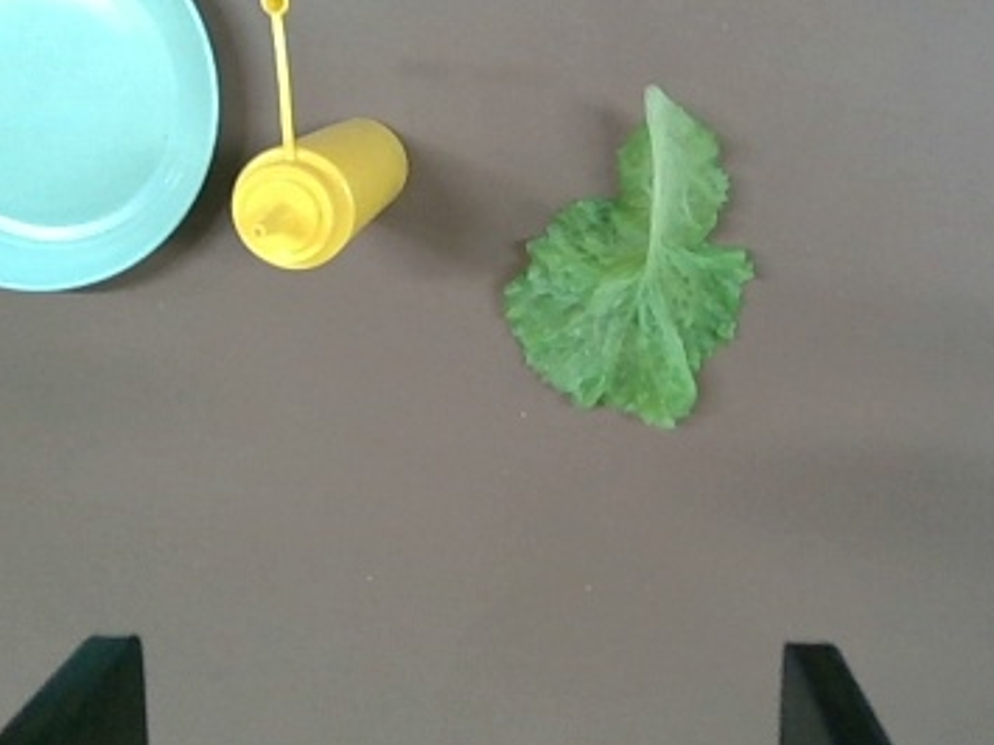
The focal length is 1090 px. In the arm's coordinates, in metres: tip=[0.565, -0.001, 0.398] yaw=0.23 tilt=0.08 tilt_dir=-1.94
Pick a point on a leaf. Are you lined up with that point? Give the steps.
Leaf: at (628, 295)
Where the gripper would land: (551, 249)
Gap right in the picture ≈ 0.039 m
Gap up in the picture ≈ -0.021 m
Picture right, in the arm's axes = (cos(yaw), sin(yaw)) = (cos(0.23), sin(0.23)) = (0.974, 0.228)
Picture up, in the arm's axes = (-sin(yaw), cos(yaw)) = (-0.228, 0.974)
Move = gap right · picture right + gap up · picture up = 0.039 · (0.974, 0.228) + (-0.021) · (-0.228, 0.974) = (0.043, -0.012) m
New position = tip + move = (0.565, -0.001) + (0.043, -0.012) = (0.608, -0.013) m
Distance to move = √(0.043² + (-0.012)²) = 0.045 m
Lined up (within 0.02 m)? 0.045 ≥ 0.02, so no
